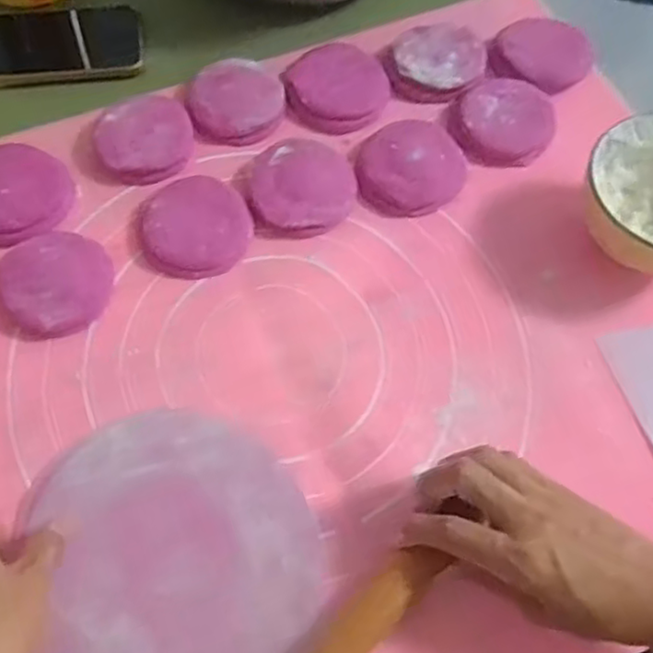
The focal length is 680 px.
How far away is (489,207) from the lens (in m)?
0.520

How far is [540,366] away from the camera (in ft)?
1.558

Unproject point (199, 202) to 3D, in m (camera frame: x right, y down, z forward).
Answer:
(-0.092, -0.089, 0.488)

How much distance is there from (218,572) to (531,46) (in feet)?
1.569

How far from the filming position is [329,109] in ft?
1.800

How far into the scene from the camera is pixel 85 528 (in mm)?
379

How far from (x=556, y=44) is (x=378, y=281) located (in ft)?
0.868

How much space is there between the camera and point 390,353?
466 millimetres

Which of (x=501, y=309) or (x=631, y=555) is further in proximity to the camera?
(x=501, y=309)

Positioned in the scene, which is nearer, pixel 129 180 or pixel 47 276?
pixel 47 276

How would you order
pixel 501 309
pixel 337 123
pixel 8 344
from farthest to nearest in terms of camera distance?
pixel 337 123 > pixel 501 309 > pixel 8 344

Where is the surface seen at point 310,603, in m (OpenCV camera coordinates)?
(-0.009, 0.159, 0.383)

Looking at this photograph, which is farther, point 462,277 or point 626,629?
point 462,277

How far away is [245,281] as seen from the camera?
47.7cm

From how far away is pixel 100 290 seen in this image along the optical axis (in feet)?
1.496

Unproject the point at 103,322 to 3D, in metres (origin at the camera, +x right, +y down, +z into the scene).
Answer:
(-0.153, -0.002, 0.455)

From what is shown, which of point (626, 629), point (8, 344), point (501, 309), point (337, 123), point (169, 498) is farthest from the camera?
point (337, 123)

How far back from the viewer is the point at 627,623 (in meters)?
0.334

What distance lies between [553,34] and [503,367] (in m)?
0.296

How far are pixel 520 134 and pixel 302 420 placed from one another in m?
0.289

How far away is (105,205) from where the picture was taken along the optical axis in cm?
49.5

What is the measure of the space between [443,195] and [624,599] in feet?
0.981

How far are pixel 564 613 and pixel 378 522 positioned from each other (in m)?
0.112
